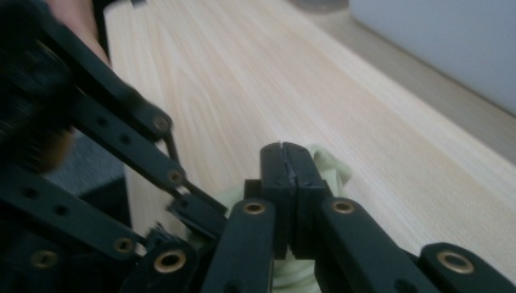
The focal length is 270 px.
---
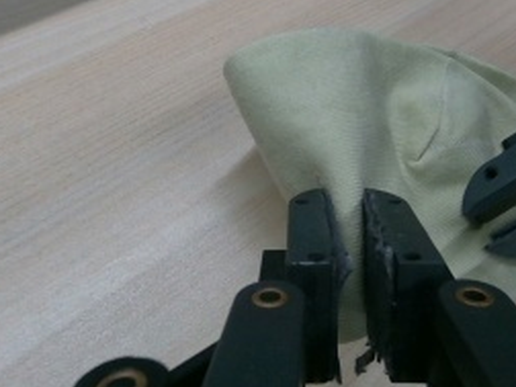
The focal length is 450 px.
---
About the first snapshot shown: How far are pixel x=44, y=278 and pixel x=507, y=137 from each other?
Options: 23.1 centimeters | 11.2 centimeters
23.1 centimeters
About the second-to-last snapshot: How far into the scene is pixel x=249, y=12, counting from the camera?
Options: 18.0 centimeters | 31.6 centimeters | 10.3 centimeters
31.6 centimeters
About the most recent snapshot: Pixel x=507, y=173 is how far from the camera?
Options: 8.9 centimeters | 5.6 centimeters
8.9 centimeters
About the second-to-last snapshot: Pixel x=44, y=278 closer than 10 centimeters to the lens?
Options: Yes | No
Yes
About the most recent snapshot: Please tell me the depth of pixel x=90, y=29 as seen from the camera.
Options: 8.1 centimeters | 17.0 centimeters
17.0 centimeters
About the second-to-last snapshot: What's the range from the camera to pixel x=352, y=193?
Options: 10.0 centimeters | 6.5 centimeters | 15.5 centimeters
15.5 centimeters
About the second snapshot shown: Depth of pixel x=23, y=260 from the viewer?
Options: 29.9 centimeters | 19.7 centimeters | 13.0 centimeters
13.0 centimeters
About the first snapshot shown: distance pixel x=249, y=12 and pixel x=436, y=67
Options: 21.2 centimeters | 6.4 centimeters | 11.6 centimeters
21.2 centimeters
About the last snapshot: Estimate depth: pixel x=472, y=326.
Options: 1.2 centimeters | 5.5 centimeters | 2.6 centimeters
5.5 centimeters
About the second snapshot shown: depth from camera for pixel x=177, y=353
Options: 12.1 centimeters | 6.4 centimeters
12.1 centimeters
